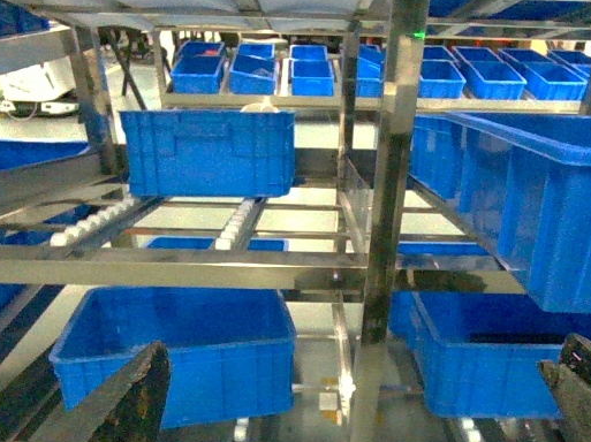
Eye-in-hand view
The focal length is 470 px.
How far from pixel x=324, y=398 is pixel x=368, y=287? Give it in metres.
0.757
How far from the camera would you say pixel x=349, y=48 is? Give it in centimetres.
112.9
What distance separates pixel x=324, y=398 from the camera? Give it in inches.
49.3
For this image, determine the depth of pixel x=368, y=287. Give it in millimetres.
611
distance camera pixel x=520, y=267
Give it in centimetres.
53.2
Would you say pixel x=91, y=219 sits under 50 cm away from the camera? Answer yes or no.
No.
